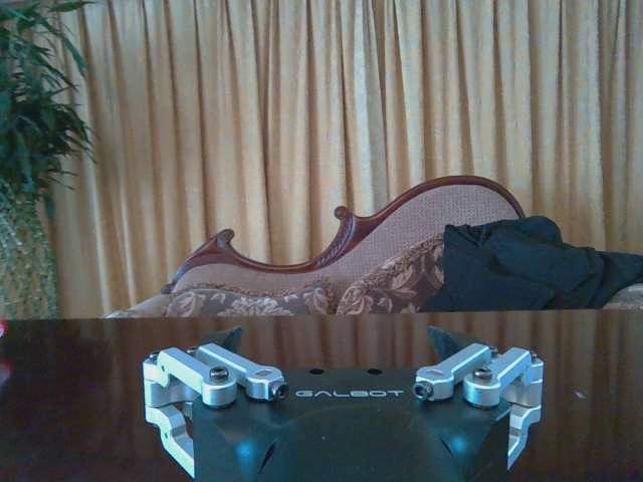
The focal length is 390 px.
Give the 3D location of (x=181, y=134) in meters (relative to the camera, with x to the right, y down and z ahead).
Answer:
(-0.831, -0.673, 2.409)

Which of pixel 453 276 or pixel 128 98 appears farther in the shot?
pixel 128 98

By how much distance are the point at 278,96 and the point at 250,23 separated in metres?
0.44

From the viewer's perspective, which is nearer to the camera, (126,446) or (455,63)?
(126,446)

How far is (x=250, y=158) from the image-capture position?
7.717ft

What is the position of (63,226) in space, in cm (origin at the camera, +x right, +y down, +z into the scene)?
(-165.4, -11.0, 255.2)

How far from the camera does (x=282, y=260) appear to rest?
2404 mm

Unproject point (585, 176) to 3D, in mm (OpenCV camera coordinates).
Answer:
(1489, -372, 2159)

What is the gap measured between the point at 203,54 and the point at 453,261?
1.98 meters

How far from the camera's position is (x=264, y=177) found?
92.04 inches

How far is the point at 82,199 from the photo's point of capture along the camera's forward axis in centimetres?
251.3

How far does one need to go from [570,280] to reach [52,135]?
7.403 ft

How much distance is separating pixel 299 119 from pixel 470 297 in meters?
1.59

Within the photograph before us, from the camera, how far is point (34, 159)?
5.835ft

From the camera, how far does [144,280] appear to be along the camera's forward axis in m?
2.53

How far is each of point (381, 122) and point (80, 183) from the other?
1925 millimetres

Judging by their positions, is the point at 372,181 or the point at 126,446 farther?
the point at 372,181

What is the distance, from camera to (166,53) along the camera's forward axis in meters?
2.36

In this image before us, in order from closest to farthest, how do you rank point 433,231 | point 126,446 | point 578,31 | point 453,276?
1. point 126,446
2. point 453,276
3. point 433,231
4. point 578,31

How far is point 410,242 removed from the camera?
168.8cm

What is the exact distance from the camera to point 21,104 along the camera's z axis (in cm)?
175.0

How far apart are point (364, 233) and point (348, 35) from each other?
1.21 meters

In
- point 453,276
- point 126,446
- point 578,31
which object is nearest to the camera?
point 126,446
